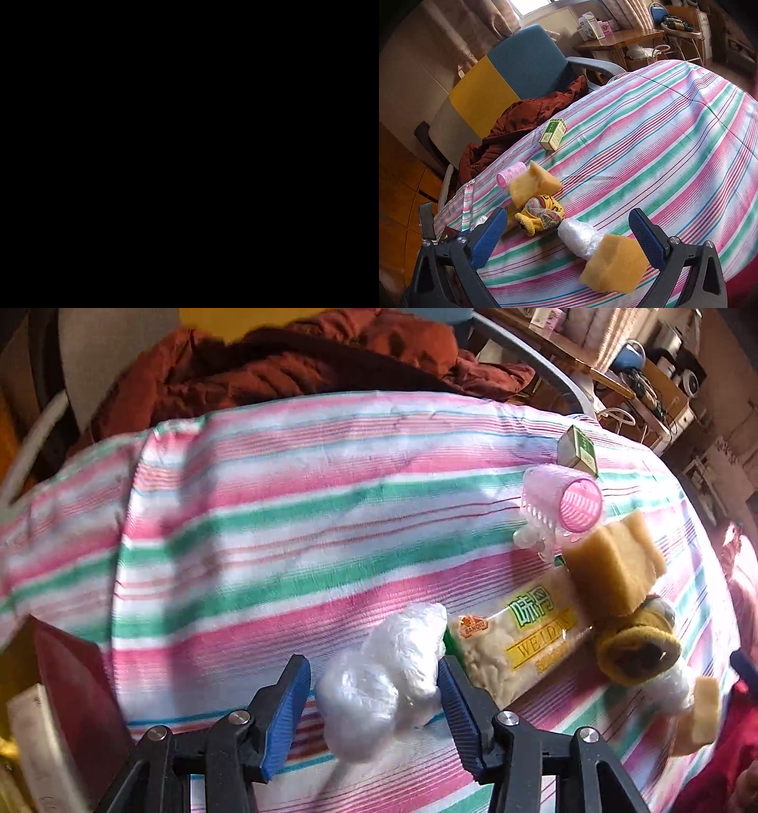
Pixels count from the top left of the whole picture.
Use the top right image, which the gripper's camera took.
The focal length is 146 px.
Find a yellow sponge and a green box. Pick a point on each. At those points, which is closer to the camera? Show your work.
Yellow sponge: at (613, 263), depth ≈ 10.7 cm
Green box: at (553, 135), depth ≈ 29.9 cm
Depths: 10.7 < 29.9
Closer: yellow sponge
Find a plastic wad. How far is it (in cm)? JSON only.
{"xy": [580, 237], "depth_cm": 15.8}
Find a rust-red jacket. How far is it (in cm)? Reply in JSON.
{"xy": [512, 128], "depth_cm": 49.2}
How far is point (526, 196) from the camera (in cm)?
21.8
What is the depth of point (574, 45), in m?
0.89
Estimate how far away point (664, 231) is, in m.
0.14
